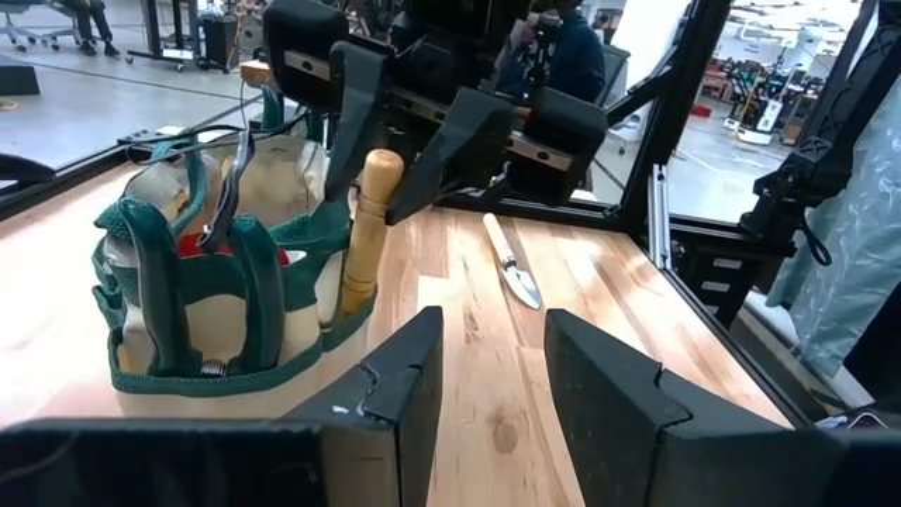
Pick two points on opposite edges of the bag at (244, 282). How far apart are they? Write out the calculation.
Real size ≈ 11.0 cm
Edges: (103, 312), (343, 262)
Apparent size = sqrt((343 - 103)^2 + (312 - 262)^2) = 245 px
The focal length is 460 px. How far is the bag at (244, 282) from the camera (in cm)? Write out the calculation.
Distance from the camera = focal length * real size / apparent size = 460 * 11.0 / 245 = 20.7 cm
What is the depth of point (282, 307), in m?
0.178
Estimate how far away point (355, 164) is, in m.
0.221
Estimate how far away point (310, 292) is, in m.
0.198
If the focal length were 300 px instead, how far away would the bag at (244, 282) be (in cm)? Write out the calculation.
Distance from the camera = focal length * real size / apparent size = 300 * 11.0 / 245 = 13.5 cm
